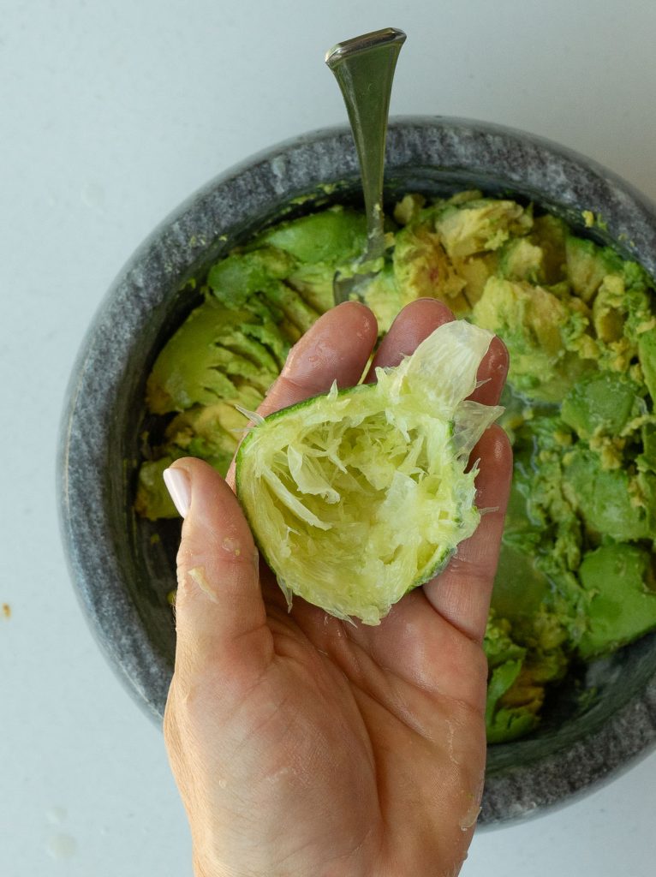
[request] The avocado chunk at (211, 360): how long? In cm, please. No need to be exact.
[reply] 5
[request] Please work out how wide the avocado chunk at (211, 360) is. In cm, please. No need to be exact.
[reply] 3
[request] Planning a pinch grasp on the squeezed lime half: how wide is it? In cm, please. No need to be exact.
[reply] 6
